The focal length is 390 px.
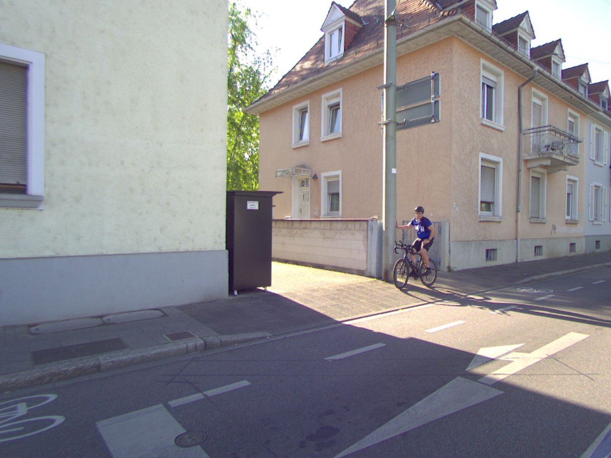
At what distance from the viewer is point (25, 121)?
5.58 metres

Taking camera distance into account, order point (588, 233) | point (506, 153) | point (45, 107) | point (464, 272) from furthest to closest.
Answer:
point (588, 233), point (506, 153), point (464, 272), point (45, 107)

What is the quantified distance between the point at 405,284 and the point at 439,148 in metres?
5.39

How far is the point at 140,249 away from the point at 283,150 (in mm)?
13498

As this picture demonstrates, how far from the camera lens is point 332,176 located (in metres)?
16.6

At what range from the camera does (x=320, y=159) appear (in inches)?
667

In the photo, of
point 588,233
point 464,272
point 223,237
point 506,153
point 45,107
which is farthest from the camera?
point 588,233

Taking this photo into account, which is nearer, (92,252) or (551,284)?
(92,252)

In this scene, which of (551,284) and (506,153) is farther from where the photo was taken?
(506,153)

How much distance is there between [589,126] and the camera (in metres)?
19.6

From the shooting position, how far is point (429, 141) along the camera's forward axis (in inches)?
493

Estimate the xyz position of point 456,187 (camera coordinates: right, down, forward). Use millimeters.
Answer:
(4807, -1285, 12062)

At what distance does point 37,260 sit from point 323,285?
5143mm

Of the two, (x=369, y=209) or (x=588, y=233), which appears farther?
(x=588, y=233)

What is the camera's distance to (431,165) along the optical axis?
12.5 metres

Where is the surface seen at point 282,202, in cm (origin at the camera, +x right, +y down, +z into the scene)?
(-111, -126, 1936)

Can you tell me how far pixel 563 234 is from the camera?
1764cm

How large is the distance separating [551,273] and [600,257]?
758cm

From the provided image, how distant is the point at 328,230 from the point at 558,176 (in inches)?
492

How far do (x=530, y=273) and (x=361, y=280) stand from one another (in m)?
5.73

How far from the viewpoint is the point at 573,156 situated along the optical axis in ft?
50.8

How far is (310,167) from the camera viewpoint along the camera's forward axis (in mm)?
17460

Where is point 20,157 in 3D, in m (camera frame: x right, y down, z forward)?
(-3.96, -0.96, 5.57)
